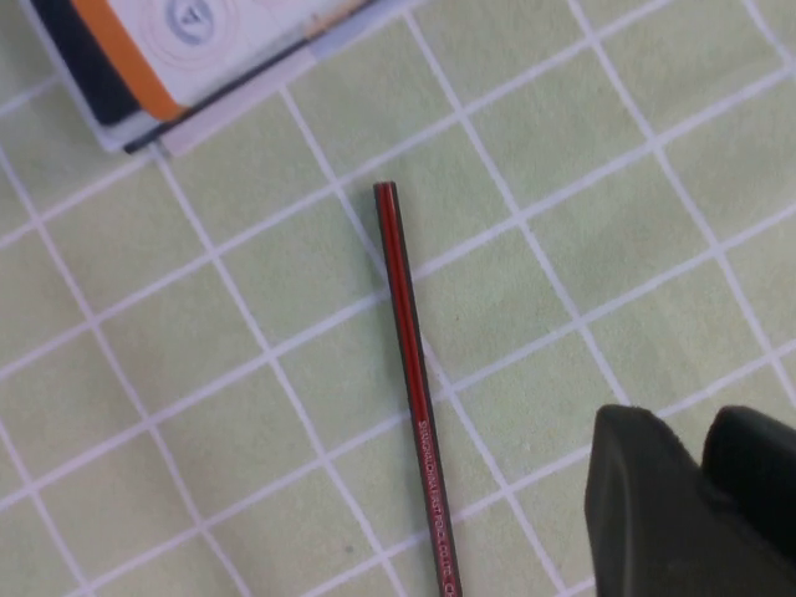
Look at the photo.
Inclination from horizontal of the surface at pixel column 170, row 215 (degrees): 0 deg
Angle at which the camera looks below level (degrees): 85 deg
